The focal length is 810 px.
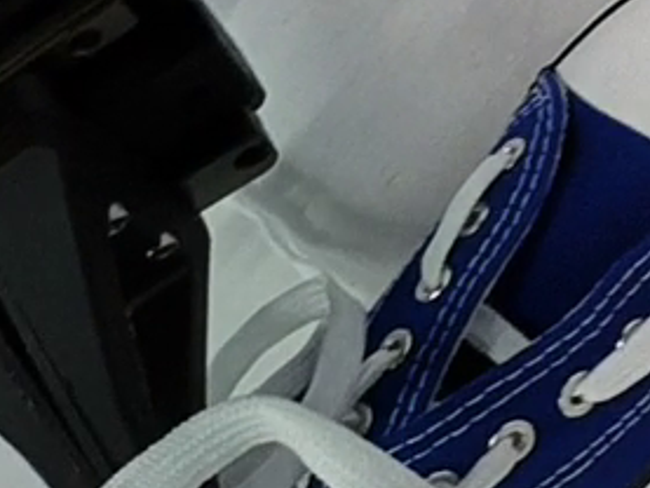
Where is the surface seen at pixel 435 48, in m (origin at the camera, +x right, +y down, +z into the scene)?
(0.034, -0.061, 0.245)

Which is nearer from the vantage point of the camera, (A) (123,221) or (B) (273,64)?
(A) (123,221)

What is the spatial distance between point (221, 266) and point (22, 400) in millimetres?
150

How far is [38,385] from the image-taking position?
12.5 cm

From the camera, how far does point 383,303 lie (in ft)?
0.582

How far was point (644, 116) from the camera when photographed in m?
0.160

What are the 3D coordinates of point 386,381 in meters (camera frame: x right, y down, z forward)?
(0.012, 0.027, 0.161)

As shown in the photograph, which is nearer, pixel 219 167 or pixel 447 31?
pixel 219 167

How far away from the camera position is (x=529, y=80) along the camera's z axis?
0.225 metres

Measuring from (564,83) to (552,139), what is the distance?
0.056 ft

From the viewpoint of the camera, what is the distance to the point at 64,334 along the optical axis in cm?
12.3

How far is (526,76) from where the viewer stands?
225 mm

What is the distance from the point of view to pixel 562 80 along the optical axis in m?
0.175

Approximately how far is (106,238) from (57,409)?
0.096 ft

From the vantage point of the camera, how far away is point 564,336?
0.146 meters

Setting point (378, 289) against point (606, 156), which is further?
point (378, 289)

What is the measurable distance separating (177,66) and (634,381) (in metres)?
0.105
